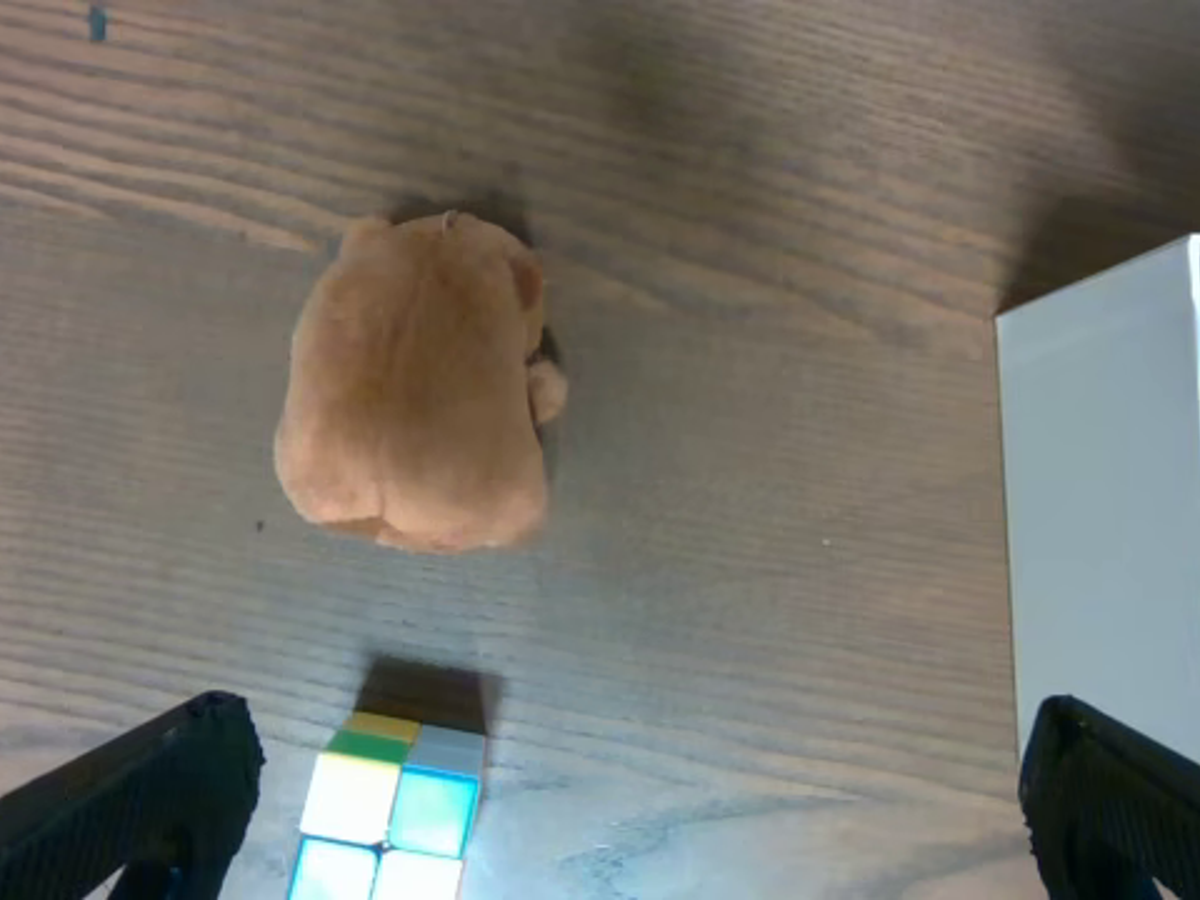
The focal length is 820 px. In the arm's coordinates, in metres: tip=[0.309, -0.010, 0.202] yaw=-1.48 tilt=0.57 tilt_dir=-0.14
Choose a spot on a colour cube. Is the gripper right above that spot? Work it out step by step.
Colour cube: pixel (391, 798)
Spot straight below the gripper: (543, 595)
Gap right in the image ~ -0.049 m
Gap up in the image ~ -0.059 m
Image right, in the arm's axes = (cos(yaw), sin(yaw)) = (cos(-1.48), sin(-1.48)) = (0.091, -0.996)
Image up, in the arm's axes = (-sin(yaw), cos(yaw)) = (0.996, 0.091)
Move = gap right * image right + gap up * image up = -0.049 * (0.091, -0.996) + (-0.059) * (0.996, 0.091) = (-0.063, 0.043) m
Goal = tip + move = (0.309, -0.010) + (-0.063, 0.043) = (0.246, 0.033) m
Length of the move = sqrt((-0.063)**2 + 0.043**2) = 0.076 m
Lined up (within 0.02 m)? 0.076 >= 0.02, so no
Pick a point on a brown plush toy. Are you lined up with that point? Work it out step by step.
Brown plush toy: pixel (408, 461)
Spot straight below the gripper: (543, 595)
Gap right in the image ~ -0.042 m
Gap up in the image ~ 0.044 m
Image right, in the arm's axes = (cos(yaw), sin(yaw)) = (cos(-1.48), sin(-1.48)) = (0.091, -0.996)
Image up, in the arm's axes = (-sin(yaw), cos(yaw)) = (0.996, 0.091)
Move = gap right * image right + gap up * image up = -0.042 * (0.091, -0.996) + 0.044 * (0.996, 0.091) = (0.040, 0.046) m
Goal = tip + move = (0.309, -0.010) + (0.040, 0.046) = (0.349, 0.036) m
Length of the move = sqrt(0.040**2 + 0.046**2) = 0.061 m
Lined up (within 0.02 m)? 0.061 >= 0.02, so no
